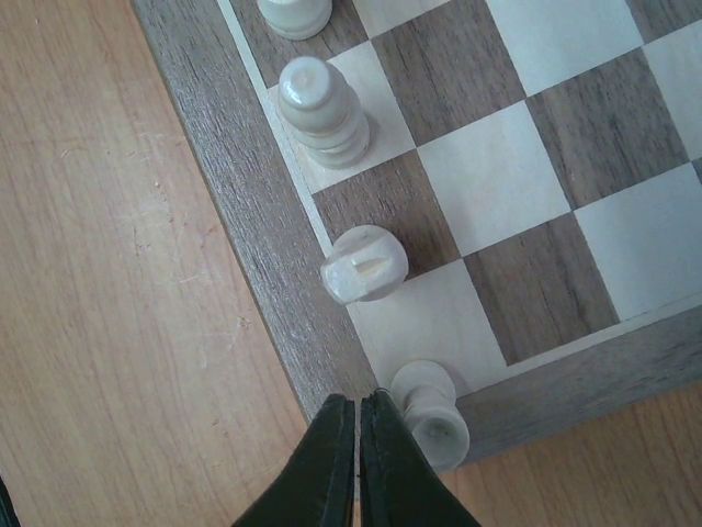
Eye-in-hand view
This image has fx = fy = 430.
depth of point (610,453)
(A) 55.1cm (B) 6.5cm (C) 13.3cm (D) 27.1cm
C
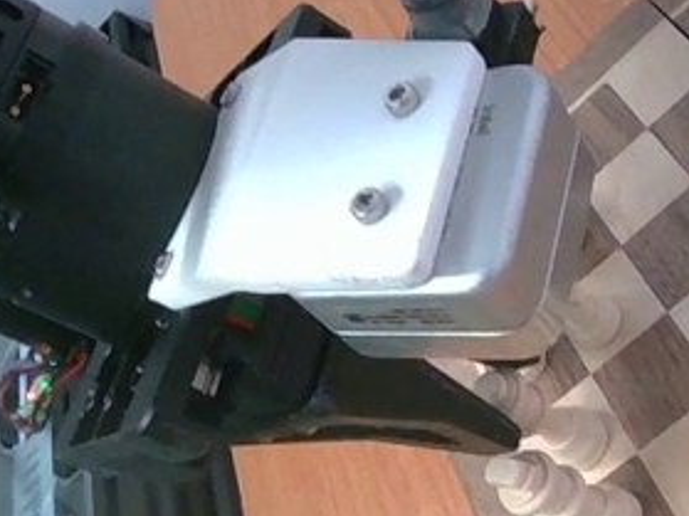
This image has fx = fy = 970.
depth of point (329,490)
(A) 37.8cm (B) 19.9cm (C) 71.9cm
A
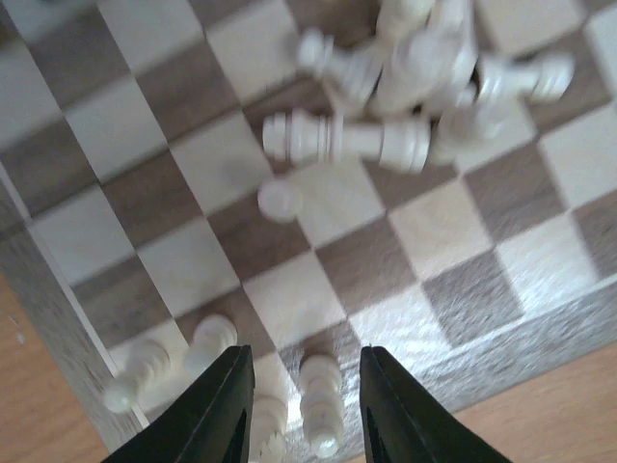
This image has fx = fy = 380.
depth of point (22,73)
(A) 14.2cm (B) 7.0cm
A
